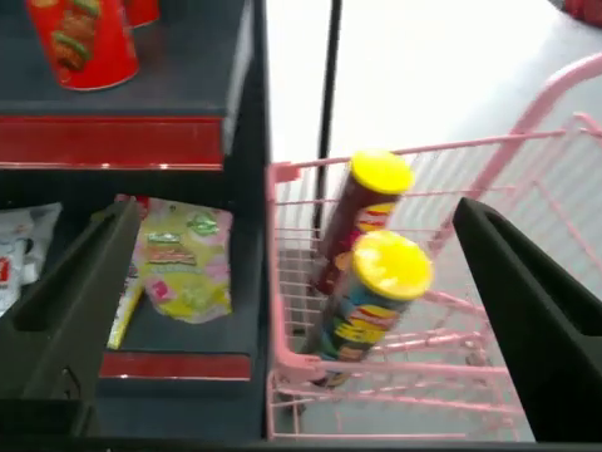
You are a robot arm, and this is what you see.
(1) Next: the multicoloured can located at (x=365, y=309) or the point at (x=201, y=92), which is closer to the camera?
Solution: the point at (x=201, y=92)
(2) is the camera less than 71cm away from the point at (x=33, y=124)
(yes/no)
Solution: yes
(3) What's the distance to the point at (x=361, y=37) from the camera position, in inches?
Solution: 100.3in
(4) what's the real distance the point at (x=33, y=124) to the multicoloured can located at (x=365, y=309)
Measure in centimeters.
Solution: 30.6cm
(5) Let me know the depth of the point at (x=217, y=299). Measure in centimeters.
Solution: 62.6cm
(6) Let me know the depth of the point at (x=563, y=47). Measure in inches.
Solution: 104.9in
